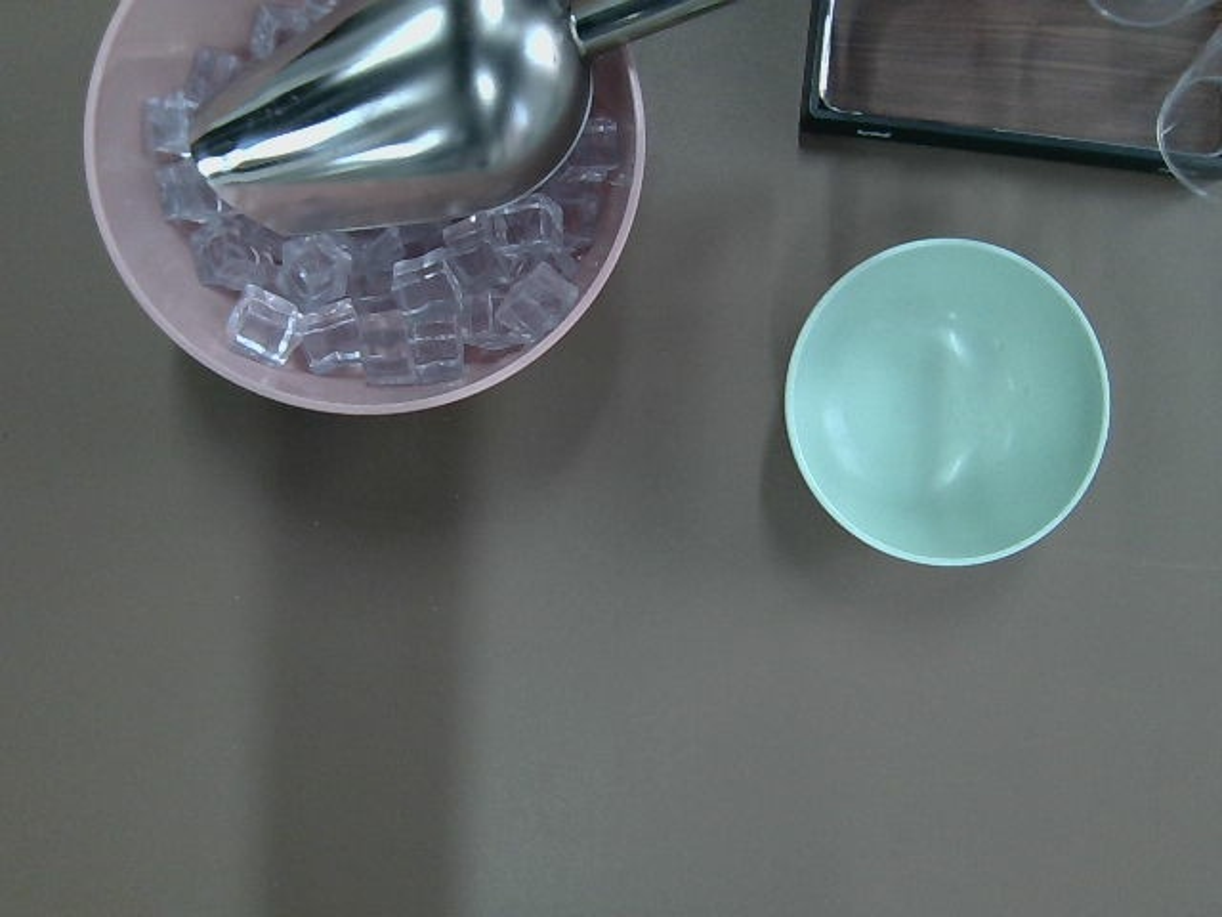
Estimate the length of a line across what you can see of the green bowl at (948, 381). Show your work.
Real span ≈ 13.6 cm
Edges: (947, 239), (947, 564)
Span in the image = 564 - 239 = 325 px
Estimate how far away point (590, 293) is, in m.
0.322
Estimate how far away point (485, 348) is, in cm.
35.4
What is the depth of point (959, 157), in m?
0.425
